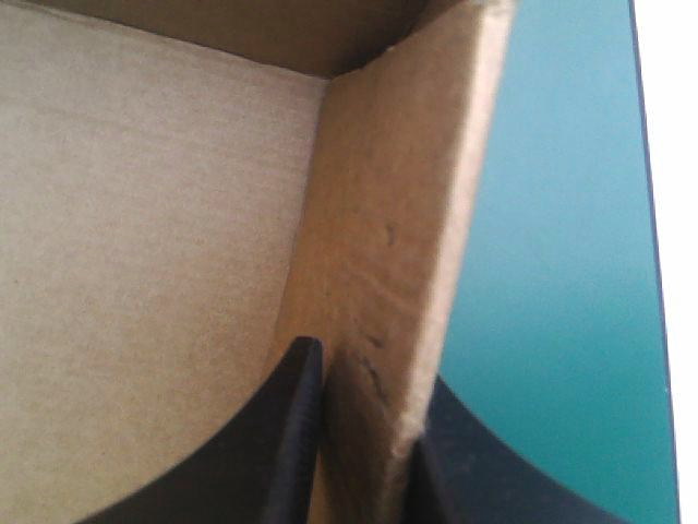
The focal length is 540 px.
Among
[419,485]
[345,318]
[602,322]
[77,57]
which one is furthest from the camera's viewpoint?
[602,322]

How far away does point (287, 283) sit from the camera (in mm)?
163

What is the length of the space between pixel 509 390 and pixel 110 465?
134 mm

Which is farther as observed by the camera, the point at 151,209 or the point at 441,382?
the point at 151,209

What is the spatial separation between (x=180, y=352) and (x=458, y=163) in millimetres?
120

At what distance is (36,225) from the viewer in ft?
0.501

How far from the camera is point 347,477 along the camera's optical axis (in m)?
0.095

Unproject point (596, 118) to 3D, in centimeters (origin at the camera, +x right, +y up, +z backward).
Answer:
(8.5, 4.1, -18.7)

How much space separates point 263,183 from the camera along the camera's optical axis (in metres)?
0.160

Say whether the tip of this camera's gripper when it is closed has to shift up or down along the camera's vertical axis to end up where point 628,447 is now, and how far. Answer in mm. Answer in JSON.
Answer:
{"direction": "down", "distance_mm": 46}

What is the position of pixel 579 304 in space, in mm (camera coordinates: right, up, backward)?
(83, -24, -194)

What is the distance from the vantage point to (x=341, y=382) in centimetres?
10.4

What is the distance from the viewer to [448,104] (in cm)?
7.8

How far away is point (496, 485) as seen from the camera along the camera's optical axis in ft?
0.223

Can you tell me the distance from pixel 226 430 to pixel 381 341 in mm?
28

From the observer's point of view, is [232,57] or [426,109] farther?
[232,57]

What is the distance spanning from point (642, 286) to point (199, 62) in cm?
16.8

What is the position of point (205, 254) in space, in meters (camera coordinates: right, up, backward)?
(-0.042, -0.005, -0.160)

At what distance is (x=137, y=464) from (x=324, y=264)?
94 millimetres

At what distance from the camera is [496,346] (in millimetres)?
192

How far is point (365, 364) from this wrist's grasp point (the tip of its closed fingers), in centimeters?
3.0

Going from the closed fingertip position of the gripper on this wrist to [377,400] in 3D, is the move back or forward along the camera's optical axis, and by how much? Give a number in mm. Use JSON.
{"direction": "back", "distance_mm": 35}

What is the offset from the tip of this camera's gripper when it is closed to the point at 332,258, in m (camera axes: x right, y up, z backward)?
(-0.005, 0.027, 0.000)

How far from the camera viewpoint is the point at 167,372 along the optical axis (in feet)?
0.538

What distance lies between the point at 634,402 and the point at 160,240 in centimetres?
17.6

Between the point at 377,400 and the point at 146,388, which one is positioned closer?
the point at 377,400

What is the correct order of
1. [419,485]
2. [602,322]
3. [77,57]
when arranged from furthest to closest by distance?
1. [602,322]
2. [77,57]
3. [419,485]
